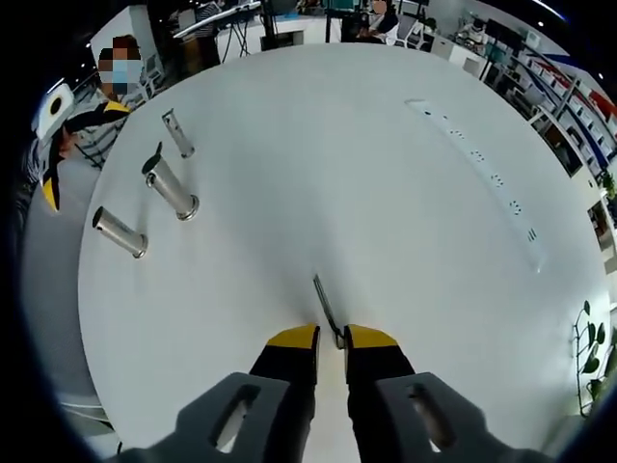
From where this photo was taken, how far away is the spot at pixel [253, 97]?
24.5 cm.

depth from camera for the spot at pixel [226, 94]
26.0 cm.

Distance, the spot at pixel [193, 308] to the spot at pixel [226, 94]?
33.4 cm.

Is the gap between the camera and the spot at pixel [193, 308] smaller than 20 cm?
Yes.

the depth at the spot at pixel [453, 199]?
16.8 cm.

